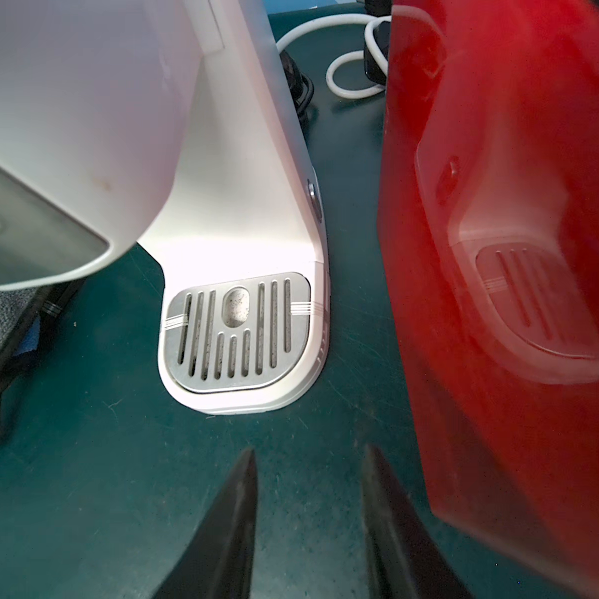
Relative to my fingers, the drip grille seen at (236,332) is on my left.
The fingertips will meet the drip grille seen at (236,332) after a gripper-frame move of 4.3 cm left, 3.4 cm down and 12.5 cm forward.
